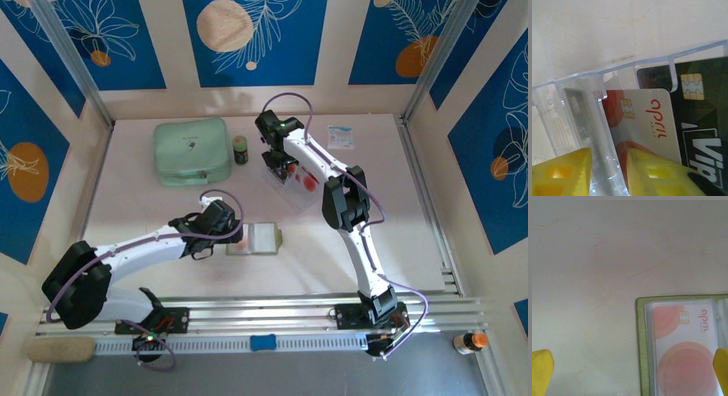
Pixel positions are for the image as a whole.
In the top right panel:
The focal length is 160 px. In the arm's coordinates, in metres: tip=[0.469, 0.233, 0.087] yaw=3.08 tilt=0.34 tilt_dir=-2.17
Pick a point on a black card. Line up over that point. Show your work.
Black card: pixel (710, 123)
Spot straight below the gripper: (605, 144)
Gap right in the image ≈ 0.035 m
Gap up in the image ≈ 0.028 m
Image right, in the arm's axes = (cos(yaw), sin(yaw)) = (cos(3.08), sin(3.08)) = (-0.998, 0.062)
Image up, in the arm's axes = (-sin(yaw), cos(yaw)) = (-0.062, -0.998)
Move = gap right · image right + gap up · image up = 0.035 · (-0.998, 0.062) + 0.028 · (-0.062, -0.998) = (-0.037, -0.026) m
New position = tip + move = (0.469, 0.233) + (-0.037, -0.026) = (0.432, 0.207) m
Length of the move = √((-0.037)² + (-0.026)²) = 0.045 m
Lined up already (within 0.02 m)? 0.045 ≥ 0.02, so no
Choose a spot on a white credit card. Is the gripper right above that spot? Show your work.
White credit card: pixel (649, 118)
Spot straight below the gripper: (605, 144)
Gap right in the image ≈ 0.016 m
Gap up in the image ≈ 0.026 m
Image right, in the arm's axes = (cos(yaw), sin(yaw)) = (cos(3.08), sin(3.08)) = (-0.998, 0.062)
Image up, in the arm's axes = (-sin(yaw), cos(yaw)) = (-0.062, -0.998)
Move = gap right · image right + gap up · image up = 0.016 · (-0.998, 0.062) + 0.026 · (-0.062, -0.998) = (-0.018, -0.025) m
New position = tip + move = (0.469, 0.233) + (-0.018, -0.025) = (0.451, 0.208) m
Length of the move = √((-0.018)² + (-0.025)²) = 0.031 m
Lined up (within 0.02 m)? 0.031 ≥ 0.02, so no
